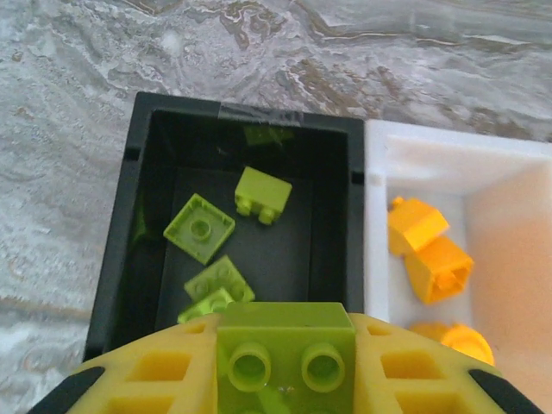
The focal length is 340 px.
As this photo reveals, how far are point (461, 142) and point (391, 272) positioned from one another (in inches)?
4.00

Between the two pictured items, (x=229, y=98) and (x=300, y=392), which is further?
(x=229, y=98)

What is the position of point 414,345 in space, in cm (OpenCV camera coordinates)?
(2.8, 2.9, 7.1)

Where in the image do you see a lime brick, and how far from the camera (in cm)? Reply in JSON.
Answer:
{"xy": [285, 323], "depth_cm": 7.0}

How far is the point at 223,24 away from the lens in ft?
0.914

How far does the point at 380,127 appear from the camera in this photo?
182 millimetres

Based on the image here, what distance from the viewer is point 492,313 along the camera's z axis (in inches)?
8.87

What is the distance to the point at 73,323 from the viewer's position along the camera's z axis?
21.0 cm

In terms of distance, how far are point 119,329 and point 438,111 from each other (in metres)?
0.281

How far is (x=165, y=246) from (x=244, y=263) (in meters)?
0.053

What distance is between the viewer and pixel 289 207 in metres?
0.243

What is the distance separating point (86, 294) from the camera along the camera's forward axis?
0.215 metres

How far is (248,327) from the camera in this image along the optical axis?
69 mm

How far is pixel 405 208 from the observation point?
0.768 ft

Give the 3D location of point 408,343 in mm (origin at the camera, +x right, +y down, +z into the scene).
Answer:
(27, 29, 71)

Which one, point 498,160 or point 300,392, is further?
point 498,160

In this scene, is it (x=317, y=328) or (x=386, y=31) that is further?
(x=386, y=31)

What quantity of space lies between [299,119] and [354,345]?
0.427ft
